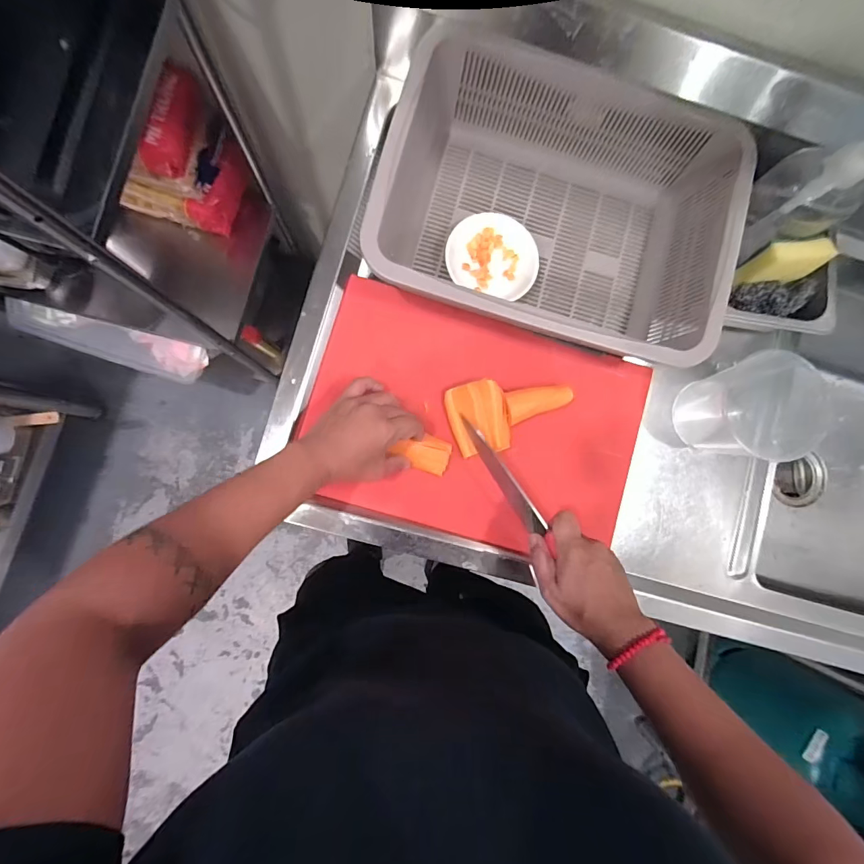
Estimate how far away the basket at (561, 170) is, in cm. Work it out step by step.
Endpoints: (383, 141), (736, 252)
True size ≈ 42.6 cm
Size in the image = sqrt((736 - 383)^2 + (252 - 141)^2) = 370 px
Focal length ≈ 430 px
Depth = focal length * true size / size in the image = 430 * 42.6 / 370 = 49.5 cm
